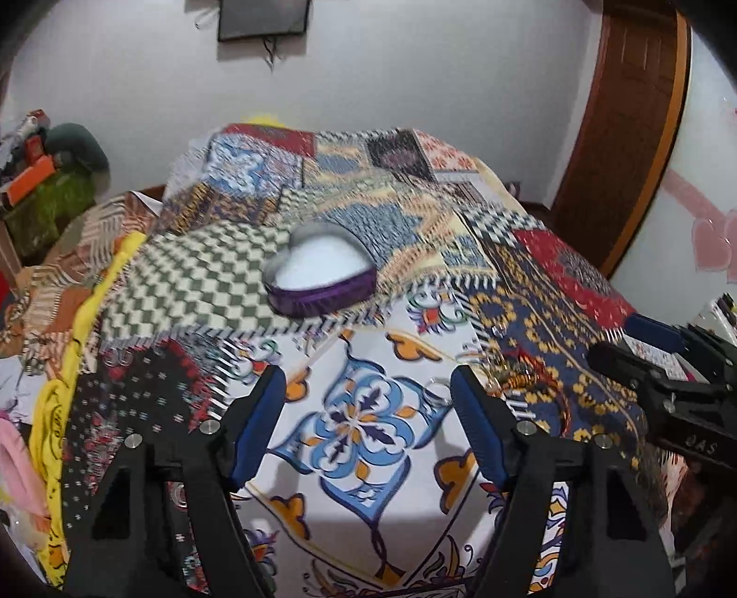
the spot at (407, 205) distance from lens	36.9cm.
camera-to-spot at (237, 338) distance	22.7cm.
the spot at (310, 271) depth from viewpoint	25.2cm.
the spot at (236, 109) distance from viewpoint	103.5cm.
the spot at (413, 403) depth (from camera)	15.9cm.
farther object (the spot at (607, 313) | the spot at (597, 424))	The spot at (607, 313).
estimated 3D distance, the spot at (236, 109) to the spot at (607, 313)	150.4cm.
